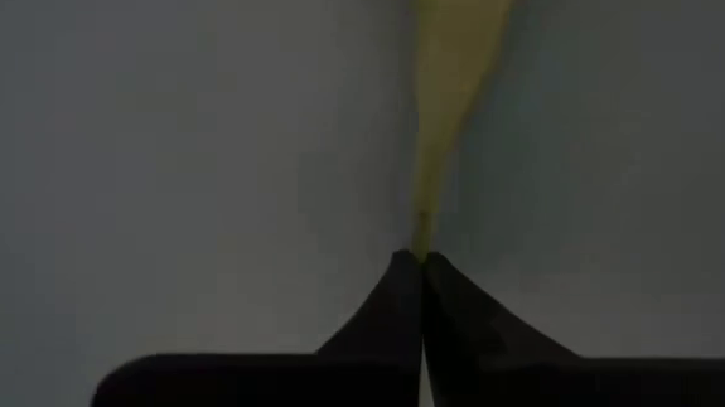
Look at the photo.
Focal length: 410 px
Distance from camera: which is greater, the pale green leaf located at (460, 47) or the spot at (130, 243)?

The spot at (130, 243)

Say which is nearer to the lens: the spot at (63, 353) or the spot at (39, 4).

The spot at (39, 4)

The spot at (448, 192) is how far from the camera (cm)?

Around 9.8 cm

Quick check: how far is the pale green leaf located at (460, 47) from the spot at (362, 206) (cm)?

Around 4.4 cm

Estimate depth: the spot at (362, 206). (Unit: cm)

Around 10.5 cm

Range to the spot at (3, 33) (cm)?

Around 11.8 cm

